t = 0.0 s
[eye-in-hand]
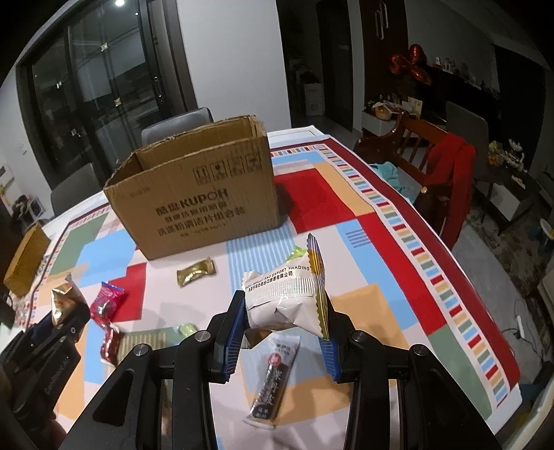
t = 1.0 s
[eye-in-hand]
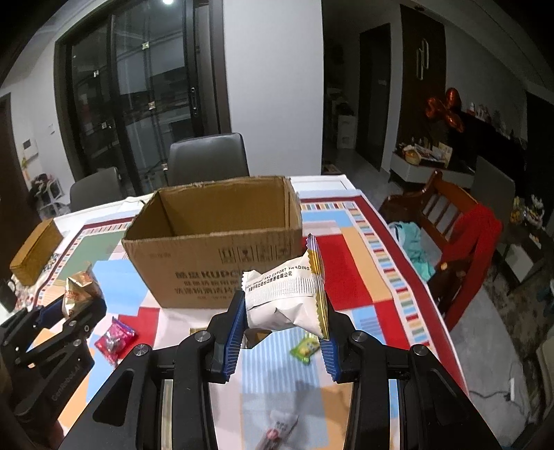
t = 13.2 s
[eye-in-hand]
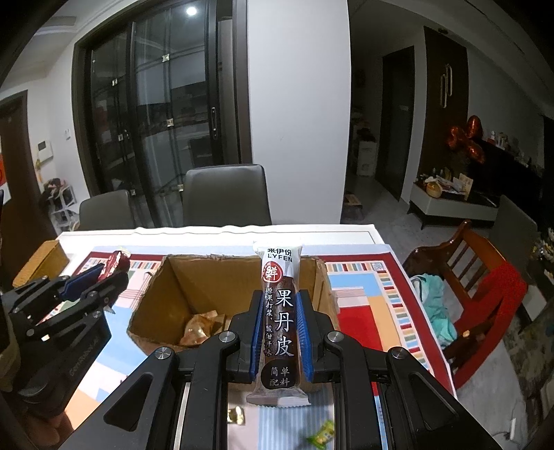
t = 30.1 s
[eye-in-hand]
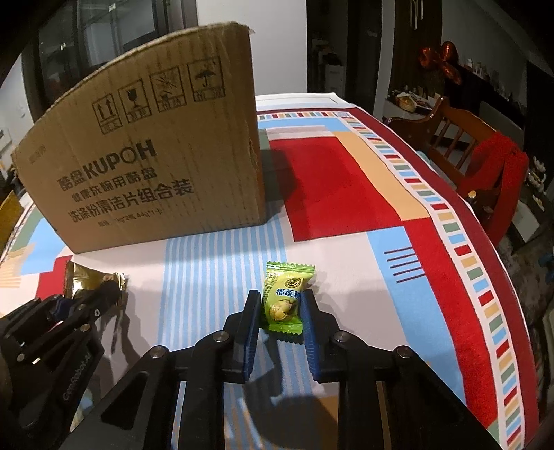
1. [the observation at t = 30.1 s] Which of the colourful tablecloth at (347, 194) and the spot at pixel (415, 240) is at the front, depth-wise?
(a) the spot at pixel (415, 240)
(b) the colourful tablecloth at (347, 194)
a
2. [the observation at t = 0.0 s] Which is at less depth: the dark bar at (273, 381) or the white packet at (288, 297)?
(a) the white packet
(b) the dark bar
a
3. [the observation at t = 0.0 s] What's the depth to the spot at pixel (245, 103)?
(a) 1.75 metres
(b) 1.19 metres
b
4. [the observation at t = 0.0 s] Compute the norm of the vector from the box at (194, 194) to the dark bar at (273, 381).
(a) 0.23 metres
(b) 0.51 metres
a
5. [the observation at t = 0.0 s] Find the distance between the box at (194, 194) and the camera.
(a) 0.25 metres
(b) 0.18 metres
a
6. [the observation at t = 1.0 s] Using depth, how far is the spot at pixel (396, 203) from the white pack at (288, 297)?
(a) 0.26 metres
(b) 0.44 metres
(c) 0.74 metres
c
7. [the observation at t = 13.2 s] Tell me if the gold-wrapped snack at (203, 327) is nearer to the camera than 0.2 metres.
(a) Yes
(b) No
b
